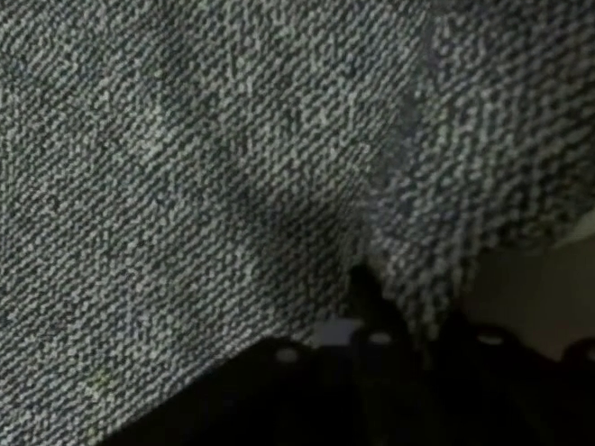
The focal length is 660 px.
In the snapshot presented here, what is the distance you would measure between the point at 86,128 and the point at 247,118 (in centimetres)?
5.4

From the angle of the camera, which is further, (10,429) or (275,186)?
(10,429)

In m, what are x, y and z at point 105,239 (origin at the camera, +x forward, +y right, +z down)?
(0.199, -0.058, 0.005)

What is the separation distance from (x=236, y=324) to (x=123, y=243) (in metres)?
0.044

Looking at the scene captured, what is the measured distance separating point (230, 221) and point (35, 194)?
69 millimetres

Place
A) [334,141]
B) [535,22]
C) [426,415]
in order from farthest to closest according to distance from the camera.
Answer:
[334,141]
[535,22]
[426,415]

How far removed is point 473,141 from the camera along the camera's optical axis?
0.464 feet

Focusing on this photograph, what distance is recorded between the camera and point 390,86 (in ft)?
0.546

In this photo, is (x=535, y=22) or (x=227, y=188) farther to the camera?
(x=227, y=188)

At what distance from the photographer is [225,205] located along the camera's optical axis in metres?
0.184

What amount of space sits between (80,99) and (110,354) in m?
0.079

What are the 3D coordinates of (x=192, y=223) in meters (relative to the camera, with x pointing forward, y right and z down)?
(0.188, -0.030, 0.000)

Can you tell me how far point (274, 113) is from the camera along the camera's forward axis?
18.0 cm

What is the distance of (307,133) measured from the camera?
176 mm

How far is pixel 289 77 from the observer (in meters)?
0.179

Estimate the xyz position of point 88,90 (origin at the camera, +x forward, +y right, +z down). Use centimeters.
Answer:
(20.2, -6.4, -4.1)

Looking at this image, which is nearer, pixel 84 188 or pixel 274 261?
pixel 274 261

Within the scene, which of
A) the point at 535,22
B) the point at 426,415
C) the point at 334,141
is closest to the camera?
the point at 426,415

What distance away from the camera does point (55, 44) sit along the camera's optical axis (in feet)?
0.680

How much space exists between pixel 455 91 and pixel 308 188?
0.049 meters

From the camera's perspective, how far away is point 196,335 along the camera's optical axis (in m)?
0.188

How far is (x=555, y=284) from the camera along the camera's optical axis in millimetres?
186

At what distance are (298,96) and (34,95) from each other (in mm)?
89
